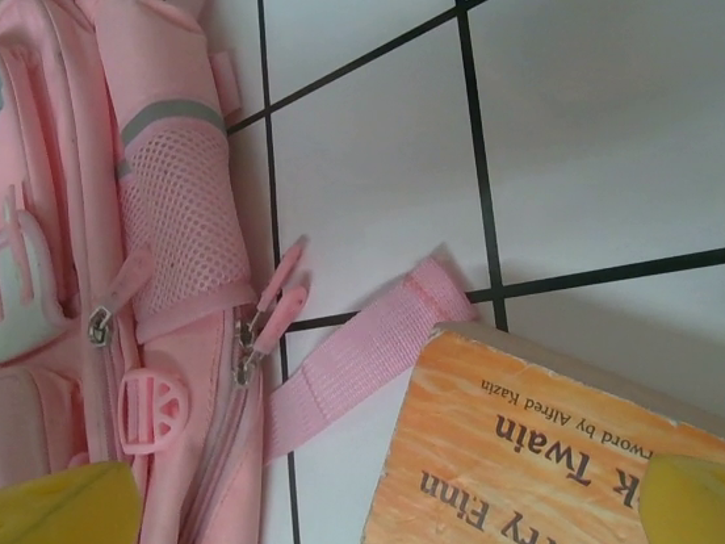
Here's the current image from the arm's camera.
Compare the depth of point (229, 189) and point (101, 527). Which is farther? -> Point (229, 189).
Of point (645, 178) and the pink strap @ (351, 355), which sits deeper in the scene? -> The pink strap @ (351, 355).
